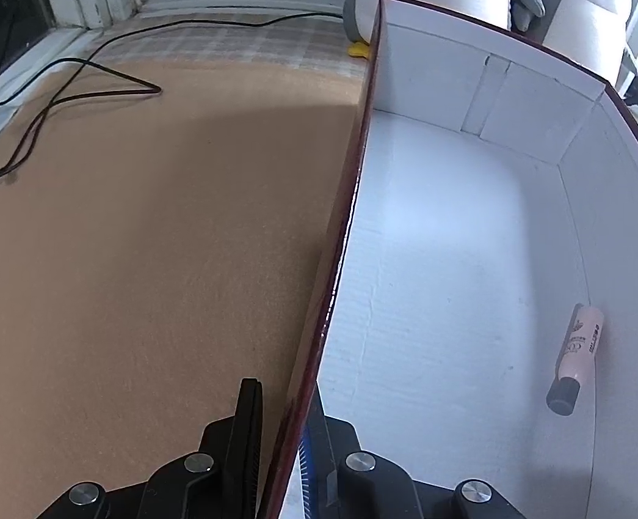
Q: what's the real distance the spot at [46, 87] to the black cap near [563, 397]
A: Best guess: 0.538 metres.
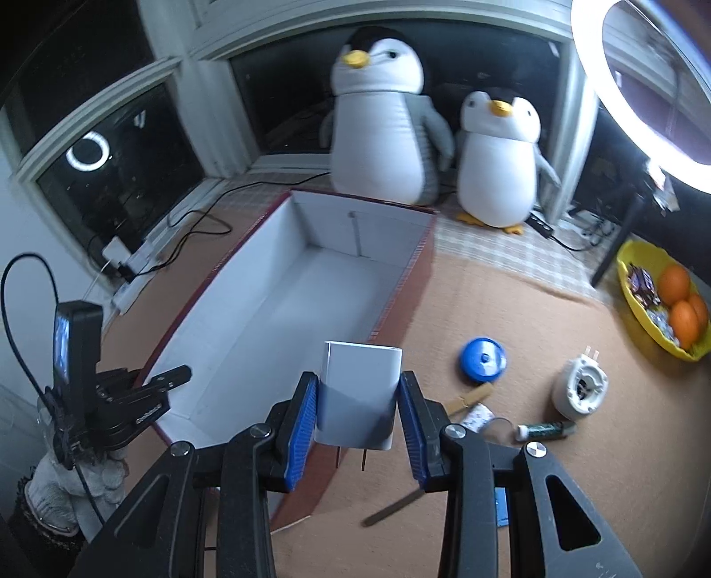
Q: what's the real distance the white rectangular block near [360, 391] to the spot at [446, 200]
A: Best guess: 0.415 metres.
